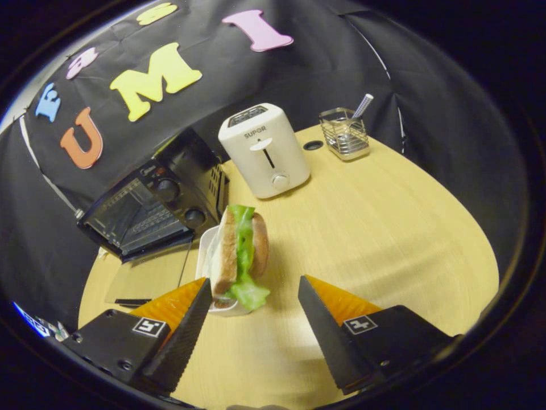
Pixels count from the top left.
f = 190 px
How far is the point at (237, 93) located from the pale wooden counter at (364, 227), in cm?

Around 61.4 cm

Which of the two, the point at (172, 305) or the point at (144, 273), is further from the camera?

The point at (144, 273)

